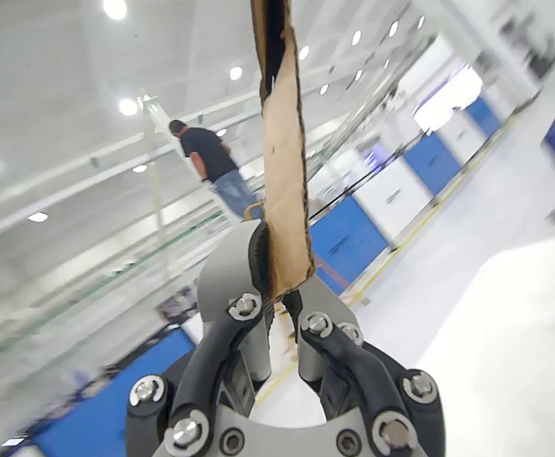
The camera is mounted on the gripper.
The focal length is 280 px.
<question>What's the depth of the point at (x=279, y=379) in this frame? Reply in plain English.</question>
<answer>The camera is 2.63 metres from the point at (x=279, y=379).</answer>
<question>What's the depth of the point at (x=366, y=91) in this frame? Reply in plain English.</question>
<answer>The camera is 7.69 metres from the point at (x=366, y=91).</answer>
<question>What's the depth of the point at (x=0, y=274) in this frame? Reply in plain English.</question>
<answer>The camera is 4.86 metres from the point at (x=0, y=274).</answer>
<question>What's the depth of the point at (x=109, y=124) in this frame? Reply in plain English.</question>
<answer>The camera is 4.32 metres from the point at (x=109, y=124).</answer>
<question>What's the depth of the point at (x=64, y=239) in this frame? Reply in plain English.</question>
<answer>The camera is 5.32 metres from the point at (x=64, y=239).</answer>
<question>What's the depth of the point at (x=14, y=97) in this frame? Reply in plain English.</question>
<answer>The camera is 3.14 metres from the point at (x=14, y=97).</answer>
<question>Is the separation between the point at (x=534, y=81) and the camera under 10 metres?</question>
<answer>Yes.</answer>
